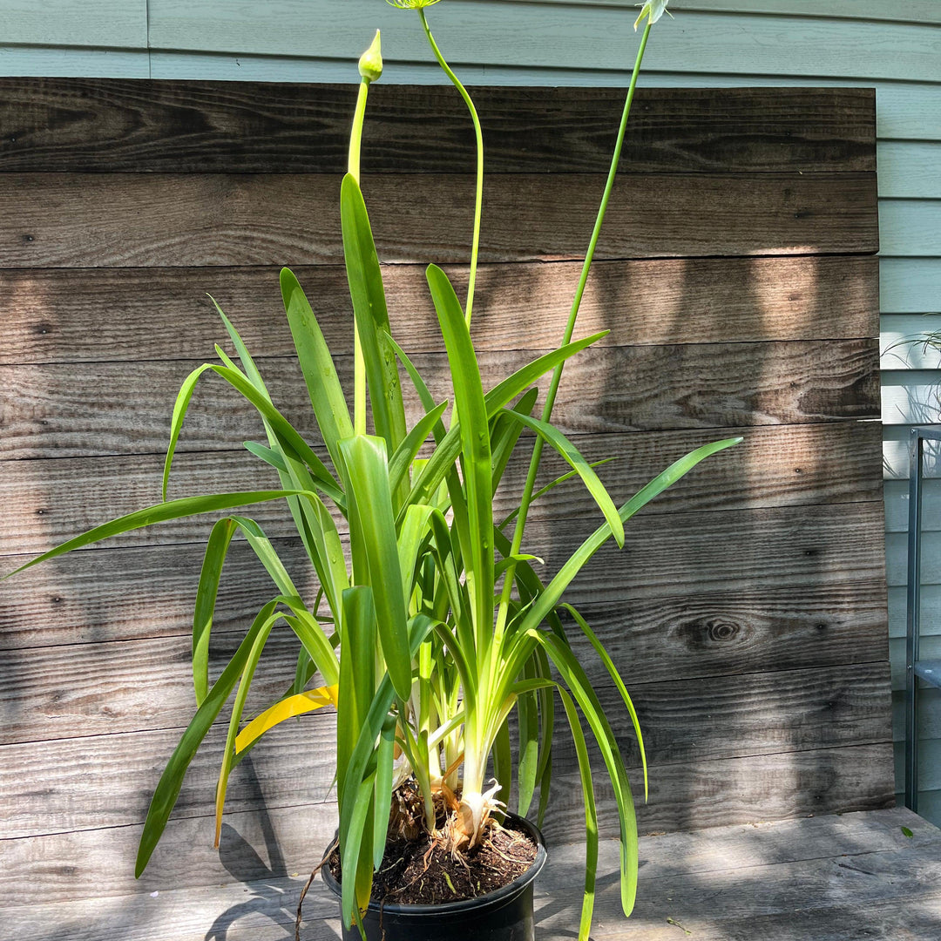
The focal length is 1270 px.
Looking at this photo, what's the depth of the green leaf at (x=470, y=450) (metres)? 1.479 metres
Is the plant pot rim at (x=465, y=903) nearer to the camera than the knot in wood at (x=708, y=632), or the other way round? the plant pot rim
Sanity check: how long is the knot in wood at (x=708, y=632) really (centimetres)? 10.4 centimetres
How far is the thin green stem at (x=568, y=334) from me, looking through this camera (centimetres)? 162.3 centimetres
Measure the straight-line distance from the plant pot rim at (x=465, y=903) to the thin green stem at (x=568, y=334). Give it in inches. 27.9 inches
